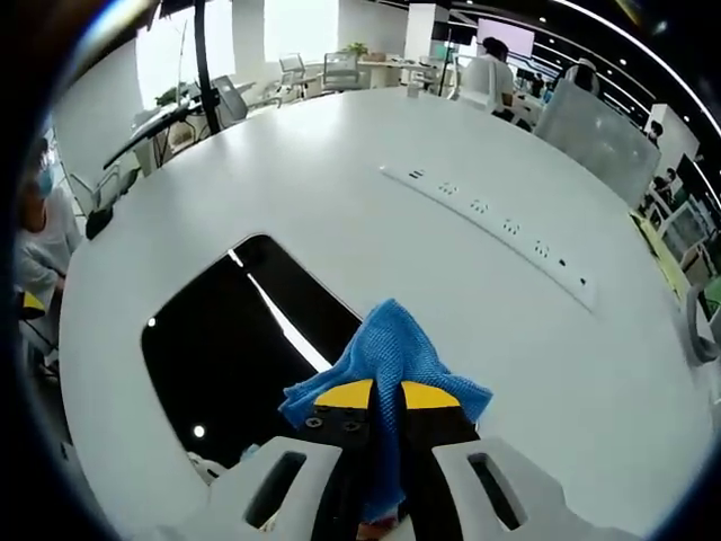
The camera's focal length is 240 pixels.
Checking: how far is pixel (x=348, y=193) from the blue cleaning cloth at (x=389, y=349)? Tell me briefly.
Somewhere around 18.3 centimeters.
Checking: how far is pixel (x=353, y=74) from pixel (x=323, y=76)? Tell me briefly.
Somewhere around 41.2 centimeters.
Checking: how far is pixel (x=432, y=177) from pixel (x=445, y=115)? Tell me briefly.
Somewhere around 37.3 centimeters.
Checking: how far is pixel (x=482, y=311) from pixel (x=500, y=399)? Tell me briefly.
Somewhere around 6.9 centimeters.
Figure out whether pixel (x=482, y=311) or the blue cleaning cloth at (x=389, y=349) is nearer the camera. Tell me briefly.
The blue cleaning cloth at (x=389, y=349), I think.
Which is nearer to the camera, would you say: pixel (x=432, y=177) or pixel (x=500, y=399)? Tell me briefly.
That's pixel (x=500, y=399).
For my depth test, please say which of pixel (x=445, y=115) and pixel (x=323, y=76) is the farther object. Tell me briefly.
Pixel (x=323, y=76), it's more distant.
